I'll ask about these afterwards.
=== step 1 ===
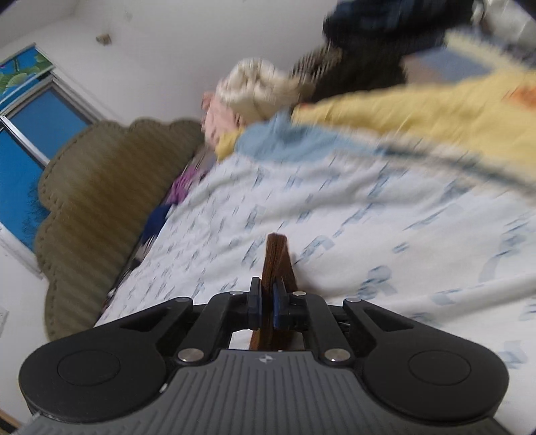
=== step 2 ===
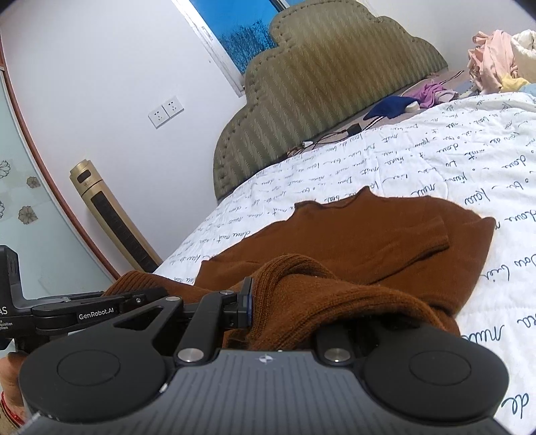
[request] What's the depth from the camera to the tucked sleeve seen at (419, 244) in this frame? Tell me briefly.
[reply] Close to 24 cm.
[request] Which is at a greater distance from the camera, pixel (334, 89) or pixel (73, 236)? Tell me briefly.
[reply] Farther: pixel (334, 89)
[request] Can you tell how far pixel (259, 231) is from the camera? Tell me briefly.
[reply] Roughly 51 cm from the viewpoint.
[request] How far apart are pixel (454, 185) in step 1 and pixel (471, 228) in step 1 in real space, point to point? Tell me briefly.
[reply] Around 4 cm, point to point.
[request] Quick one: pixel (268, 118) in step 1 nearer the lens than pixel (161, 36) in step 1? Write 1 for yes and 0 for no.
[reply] 1
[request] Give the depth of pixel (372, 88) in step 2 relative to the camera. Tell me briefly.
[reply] Close to 127 cm.
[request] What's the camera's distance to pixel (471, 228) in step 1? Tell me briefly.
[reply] Maybe 11 cm.
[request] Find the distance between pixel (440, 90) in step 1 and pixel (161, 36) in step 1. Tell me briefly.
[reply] My estimate is 220 cm.
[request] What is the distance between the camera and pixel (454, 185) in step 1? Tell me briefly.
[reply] Somewhere near 14 cm.
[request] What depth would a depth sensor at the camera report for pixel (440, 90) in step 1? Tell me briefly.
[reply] Around 18 cm.
